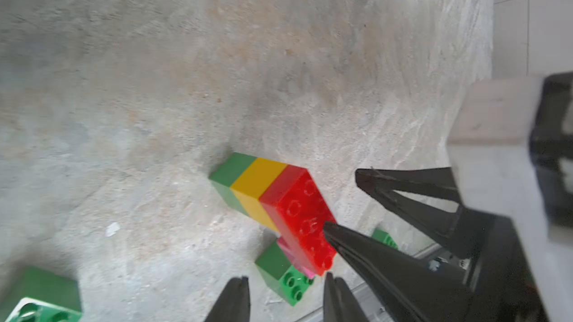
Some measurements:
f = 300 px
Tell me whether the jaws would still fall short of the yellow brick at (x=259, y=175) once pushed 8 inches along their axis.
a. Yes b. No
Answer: b
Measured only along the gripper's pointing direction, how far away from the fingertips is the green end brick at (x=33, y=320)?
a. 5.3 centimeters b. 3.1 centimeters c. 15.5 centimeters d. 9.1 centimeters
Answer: b
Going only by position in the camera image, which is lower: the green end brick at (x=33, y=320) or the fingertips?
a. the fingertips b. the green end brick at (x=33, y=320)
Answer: b
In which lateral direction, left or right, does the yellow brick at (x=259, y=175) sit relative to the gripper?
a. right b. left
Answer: b
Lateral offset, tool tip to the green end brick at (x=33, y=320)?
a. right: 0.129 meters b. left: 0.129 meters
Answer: b
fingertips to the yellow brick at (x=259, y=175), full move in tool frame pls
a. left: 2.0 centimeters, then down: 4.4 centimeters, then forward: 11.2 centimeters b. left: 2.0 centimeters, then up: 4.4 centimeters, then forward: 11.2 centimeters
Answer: a
